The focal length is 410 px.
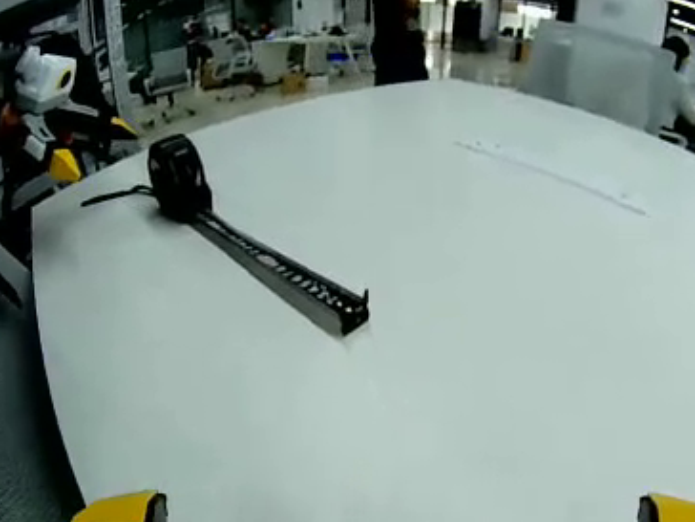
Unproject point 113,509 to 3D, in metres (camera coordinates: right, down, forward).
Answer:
(-0.071, 0.068, 0.086)

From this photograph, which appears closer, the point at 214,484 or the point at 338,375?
the point at 214,484

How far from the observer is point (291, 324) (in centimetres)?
27.1

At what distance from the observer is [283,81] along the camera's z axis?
163.35 inches

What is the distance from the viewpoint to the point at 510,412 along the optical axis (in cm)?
20.2

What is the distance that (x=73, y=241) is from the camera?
0.41 metres

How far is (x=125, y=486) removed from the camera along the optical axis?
0.565 ft

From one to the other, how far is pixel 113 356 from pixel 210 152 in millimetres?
396

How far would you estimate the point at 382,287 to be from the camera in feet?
0.97

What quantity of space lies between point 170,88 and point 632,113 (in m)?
4.40

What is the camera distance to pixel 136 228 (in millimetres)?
404

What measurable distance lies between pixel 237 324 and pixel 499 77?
16.219 feet

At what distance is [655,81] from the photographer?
0.83 m

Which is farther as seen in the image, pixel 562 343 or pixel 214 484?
pixel 562 343

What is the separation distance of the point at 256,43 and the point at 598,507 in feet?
16.38

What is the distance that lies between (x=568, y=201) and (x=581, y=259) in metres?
0.12

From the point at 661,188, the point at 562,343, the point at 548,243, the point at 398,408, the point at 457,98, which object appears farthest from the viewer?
the point at 457,98

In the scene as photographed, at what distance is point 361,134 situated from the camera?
591 millimetres

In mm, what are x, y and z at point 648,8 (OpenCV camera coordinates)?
(3490, -3307, 3239)

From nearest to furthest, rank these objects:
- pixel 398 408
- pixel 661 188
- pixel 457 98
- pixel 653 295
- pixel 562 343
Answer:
pixel 398 408, pixel 562 343, pixel 653 295, pixel 661 188, pixel 457 98

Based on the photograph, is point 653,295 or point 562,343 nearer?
point 562,343

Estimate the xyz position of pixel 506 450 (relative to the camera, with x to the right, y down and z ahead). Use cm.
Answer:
(8.2, 9.9, 18.3)

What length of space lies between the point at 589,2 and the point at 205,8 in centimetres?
509.8
